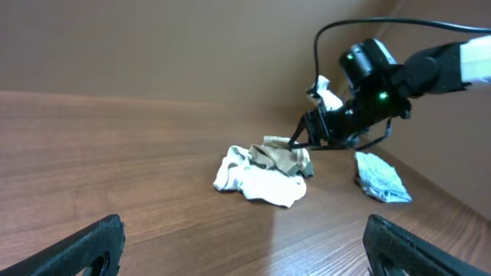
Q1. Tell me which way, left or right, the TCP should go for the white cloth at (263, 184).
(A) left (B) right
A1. B

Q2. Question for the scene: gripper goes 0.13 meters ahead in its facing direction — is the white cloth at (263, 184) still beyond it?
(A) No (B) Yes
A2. B

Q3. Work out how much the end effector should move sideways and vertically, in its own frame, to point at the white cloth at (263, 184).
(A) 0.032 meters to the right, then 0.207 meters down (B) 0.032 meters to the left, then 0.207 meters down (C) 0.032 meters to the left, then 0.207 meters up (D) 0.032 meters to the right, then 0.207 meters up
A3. A

